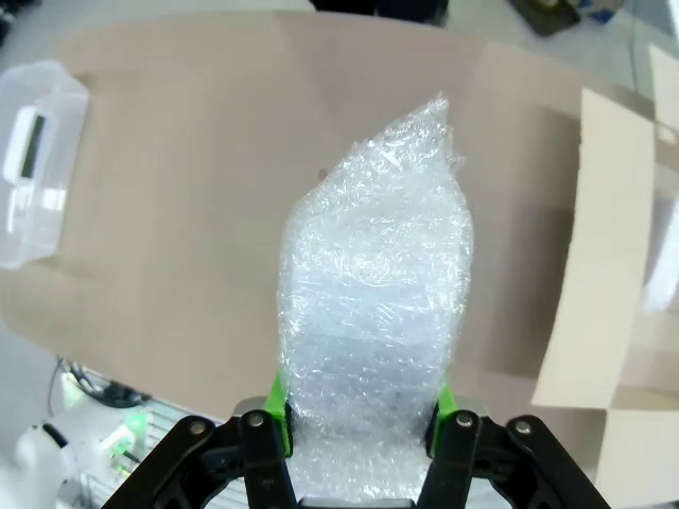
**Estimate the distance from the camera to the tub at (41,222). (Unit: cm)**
46.0

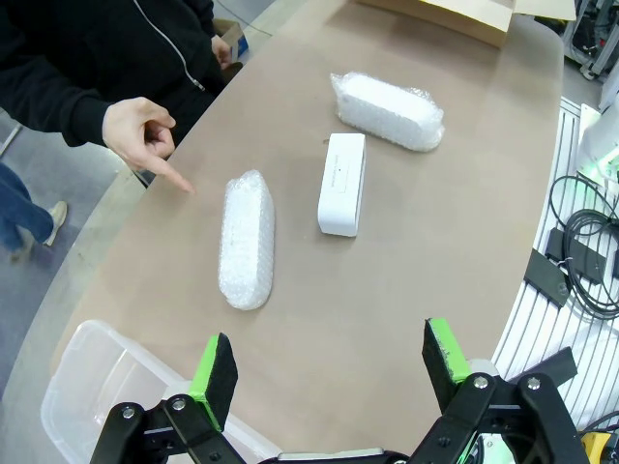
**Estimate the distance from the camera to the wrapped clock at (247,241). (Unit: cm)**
41.7

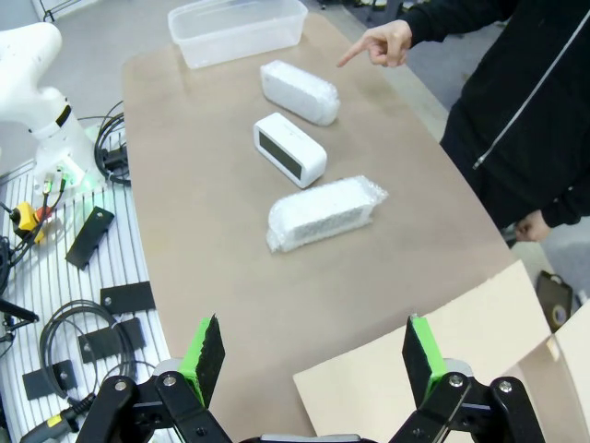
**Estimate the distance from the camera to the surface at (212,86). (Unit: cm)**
69.4

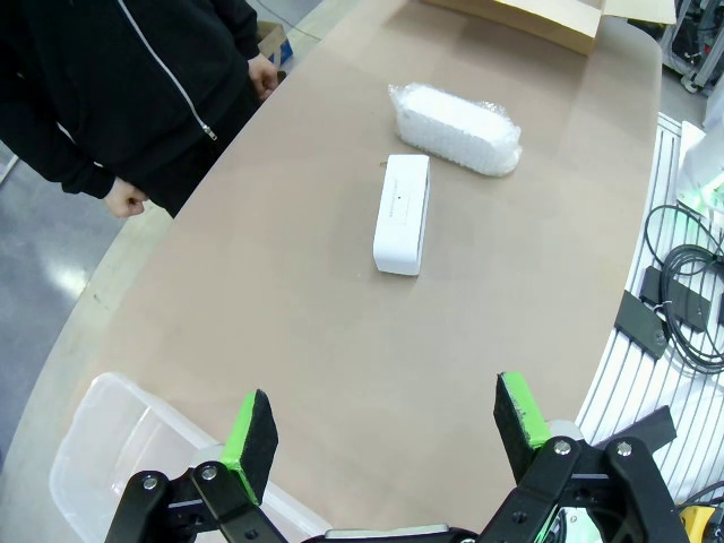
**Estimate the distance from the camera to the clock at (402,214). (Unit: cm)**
43.8

